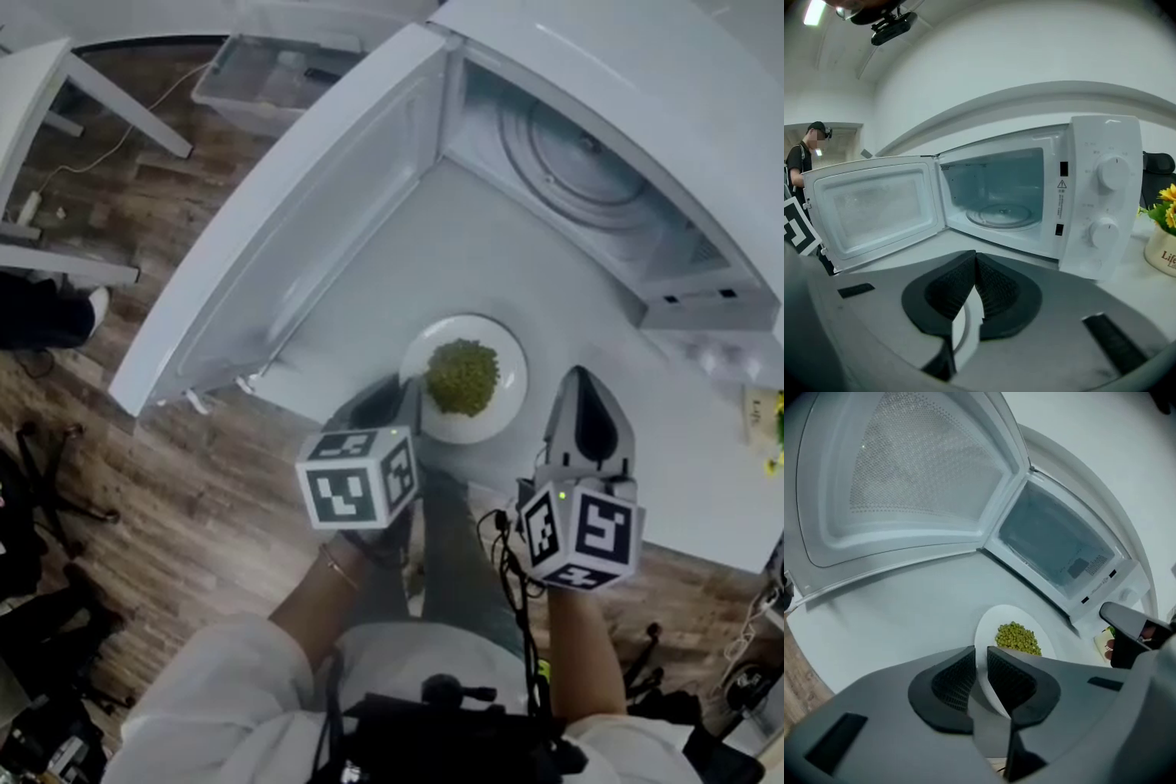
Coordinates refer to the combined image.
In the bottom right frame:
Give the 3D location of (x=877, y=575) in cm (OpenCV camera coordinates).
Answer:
(-12.7, -1.6, 11.5)

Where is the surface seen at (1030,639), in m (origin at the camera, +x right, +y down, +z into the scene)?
(0.073, 0.076, 0.152)

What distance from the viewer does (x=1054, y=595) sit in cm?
29.2

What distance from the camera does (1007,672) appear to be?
2.90 inches

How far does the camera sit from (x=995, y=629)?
5.67 inches

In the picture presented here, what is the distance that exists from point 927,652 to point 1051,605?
35.4 cm

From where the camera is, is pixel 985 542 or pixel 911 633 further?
pixel 985 542

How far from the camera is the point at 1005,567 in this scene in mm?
338

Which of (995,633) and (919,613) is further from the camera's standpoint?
(995,633)

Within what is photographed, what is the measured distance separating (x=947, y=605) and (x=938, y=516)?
123 mm

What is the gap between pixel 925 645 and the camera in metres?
0.100

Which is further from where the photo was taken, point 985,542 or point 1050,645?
point 985,542

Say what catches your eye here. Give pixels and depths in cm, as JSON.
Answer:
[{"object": "round white plate", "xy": [988, 631], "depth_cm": 13.9}]

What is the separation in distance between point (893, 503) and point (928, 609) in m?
0.120

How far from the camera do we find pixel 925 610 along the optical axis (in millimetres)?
125

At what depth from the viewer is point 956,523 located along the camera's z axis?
0.180m

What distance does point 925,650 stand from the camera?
97 millimetres

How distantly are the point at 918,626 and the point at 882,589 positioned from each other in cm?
6.1
